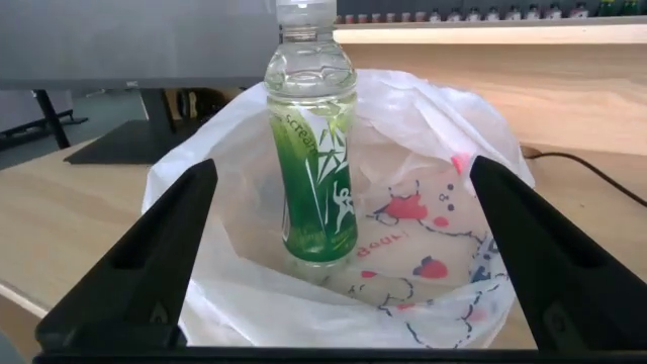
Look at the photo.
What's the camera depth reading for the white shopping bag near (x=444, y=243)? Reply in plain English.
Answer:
From the look of it, the white shopping bag near (x=444, y=243) is 0.307 meters from the camera.
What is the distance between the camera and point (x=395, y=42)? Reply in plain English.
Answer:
The camera sees point (x=395, y=42) at a depth of 0.484 meters.
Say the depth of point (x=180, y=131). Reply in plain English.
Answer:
The depth of point (x=180, y=131) is 0.562 meters.
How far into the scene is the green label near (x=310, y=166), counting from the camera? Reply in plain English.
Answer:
The depth at the green label near (x=310, y=166) is 0.215 meters.
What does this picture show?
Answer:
A clear bottle with a green label stands in an open white plastic bag on a light wooden table, between two black gripper fingers.
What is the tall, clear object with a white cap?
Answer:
It is a plastic bottle.
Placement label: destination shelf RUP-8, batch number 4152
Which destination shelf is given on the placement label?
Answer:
Shelf RUP-8
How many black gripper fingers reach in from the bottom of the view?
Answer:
There are two black gripper fingers.
